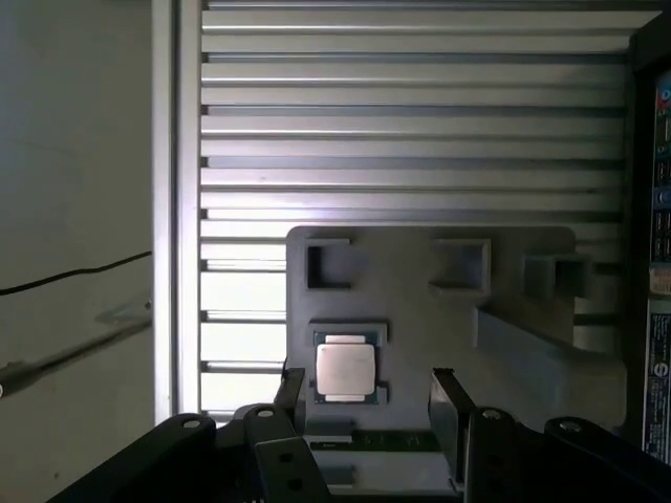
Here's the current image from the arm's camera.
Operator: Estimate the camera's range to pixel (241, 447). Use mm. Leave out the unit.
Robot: 104
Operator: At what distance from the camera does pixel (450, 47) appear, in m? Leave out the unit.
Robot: 0.311
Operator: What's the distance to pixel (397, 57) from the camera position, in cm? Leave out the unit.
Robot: 31.2
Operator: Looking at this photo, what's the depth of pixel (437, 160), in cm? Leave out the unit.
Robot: 31.5
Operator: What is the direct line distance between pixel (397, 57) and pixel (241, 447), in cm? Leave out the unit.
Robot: 29.7
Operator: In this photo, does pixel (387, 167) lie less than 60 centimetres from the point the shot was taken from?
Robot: Yes
